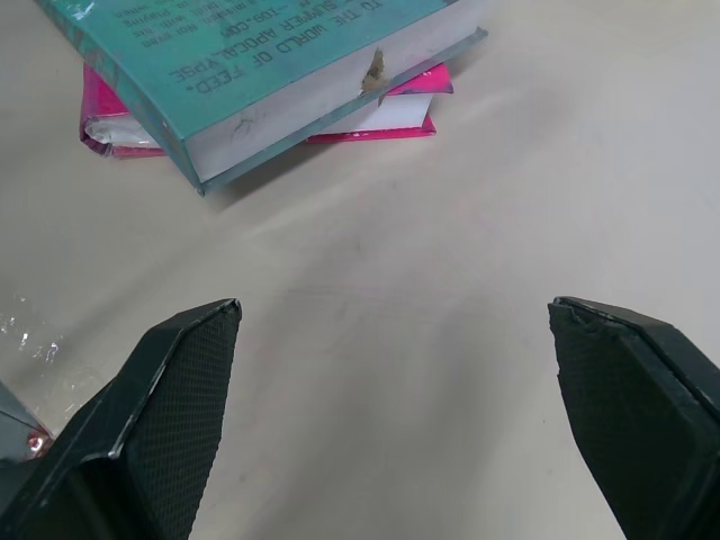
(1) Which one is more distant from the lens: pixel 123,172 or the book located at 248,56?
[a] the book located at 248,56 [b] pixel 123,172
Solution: b
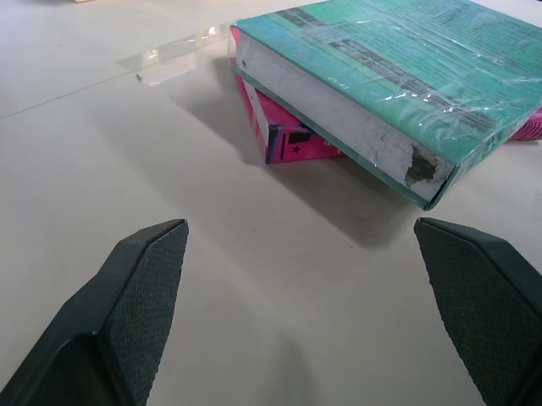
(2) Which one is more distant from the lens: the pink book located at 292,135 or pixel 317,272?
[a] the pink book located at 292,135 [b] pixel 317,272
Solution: a
